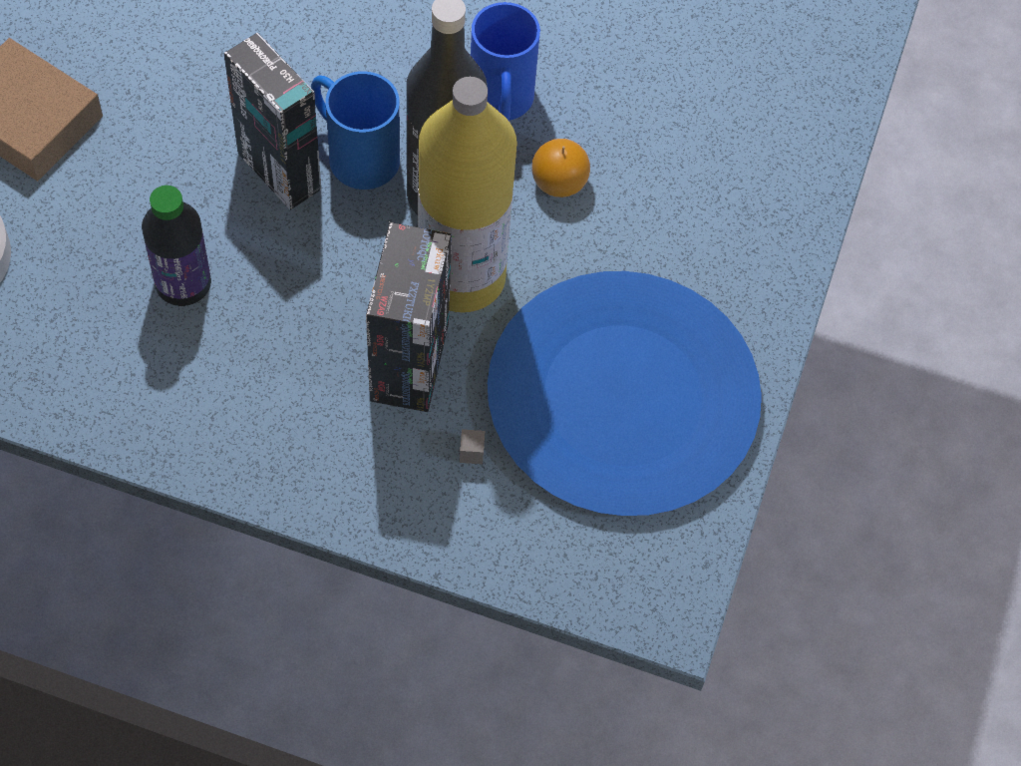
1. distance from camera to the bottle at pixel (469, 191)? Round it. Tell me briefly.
Its depth is about 1.7 meters.
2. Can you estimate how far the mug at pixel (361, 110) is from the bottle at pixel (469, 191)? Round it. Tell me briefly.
My estimate is 0.3 meters.
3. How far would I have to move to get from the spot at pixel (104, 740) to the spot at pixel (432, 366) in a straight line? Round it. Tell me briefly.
Just about 0.5 meters.
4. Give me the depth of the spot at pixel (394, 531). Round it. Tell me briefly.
It's about 1.8 meters away.
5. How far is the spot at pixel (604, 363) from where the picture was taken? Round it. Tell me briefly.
I'd estimate 1.9 meters.
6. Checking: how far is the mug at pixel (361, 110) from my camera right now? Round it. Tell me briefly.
Approximately 2.0 meters.
